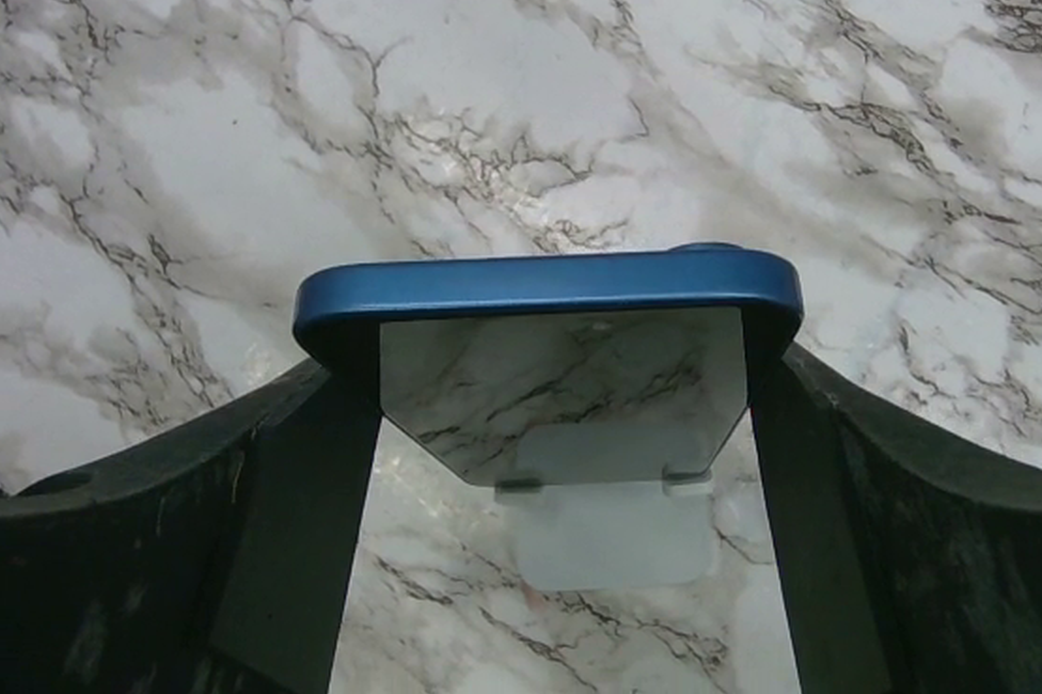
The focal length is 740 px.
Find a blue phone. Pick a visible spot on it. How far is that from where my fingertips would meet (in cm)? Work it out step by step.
Where the fingertips would meet: at (567, 346), depth ≈ 14.9 cm
Blue phone: at (589, 367), depth ≈ 12.6 cm
Forward = object depth - fingertip depth = 12.6 - 14.9 = -2.3 cm
Right of the fingertips ≈ 0.5 cm
Down from the fingertips ≈ 0.1 cm
Straight-line distance = sqrt(forward^2 + right^2 + down^2) = sqrt((-2.3)^2 + 0.5^2 + 0.1^2) = 2.4 cm
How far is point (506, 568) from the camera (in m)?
0.257
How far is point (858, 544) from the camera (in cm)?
8.3
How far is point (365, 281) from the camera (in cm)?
10.1
